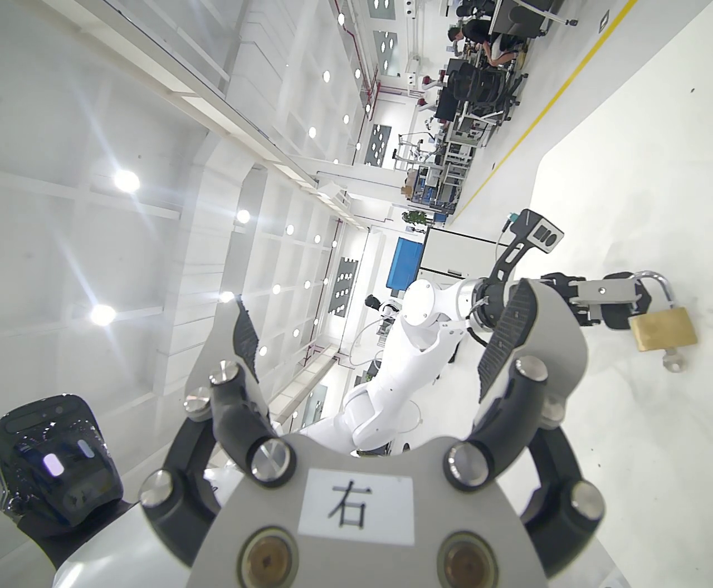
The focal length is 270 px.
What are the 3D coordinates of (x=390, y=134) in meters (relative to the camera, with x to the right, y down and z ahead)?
(0.660, -3.307, 6.087)

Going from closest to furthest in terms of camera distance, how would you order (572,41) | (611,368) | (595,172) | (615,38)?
1. (611,368)
2. (595,172)
3. (615,38)
4. (572,41)

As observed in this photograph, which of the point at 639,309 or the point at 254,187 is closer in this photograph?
the point at 639,309

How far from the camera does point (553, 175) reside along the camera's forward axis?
55.6 centimetres

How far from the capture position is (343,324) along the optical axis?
20.828ft

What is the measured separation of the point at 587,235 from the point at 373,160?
639.5 cm

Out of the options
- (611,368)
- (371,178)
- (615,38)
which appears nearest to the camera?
(611,368)

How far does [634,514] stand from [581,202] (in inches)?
16.93

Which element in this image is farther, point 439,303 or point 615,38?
point 615,38

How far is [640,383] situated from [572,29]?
353.1 centimetres

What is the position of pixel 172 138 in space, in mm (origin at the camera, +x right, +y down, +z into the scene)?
(-1941, -1429, 2605)

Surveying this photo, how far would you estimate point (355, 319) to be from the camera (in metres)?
6.283

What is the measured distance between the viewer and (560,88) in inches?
93.26

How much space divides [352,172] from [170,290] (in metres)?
3.690

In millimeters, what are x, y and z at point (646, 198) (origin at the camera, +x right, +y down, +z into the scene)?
(340, -95, 299)

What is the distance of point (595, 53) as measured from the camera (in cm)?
179.3

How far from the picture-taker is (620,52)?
149.3cm

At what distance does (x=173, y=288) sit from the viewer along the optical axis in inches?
119.26

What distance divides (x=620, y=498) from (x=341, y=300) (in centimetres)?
614.8

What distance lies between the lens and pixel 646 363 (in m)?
0.257

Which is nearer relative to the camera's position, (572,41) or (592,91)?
(592,91)

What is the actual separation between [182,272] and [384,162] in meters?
4.849

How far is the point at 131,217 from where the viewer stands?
2416 mm
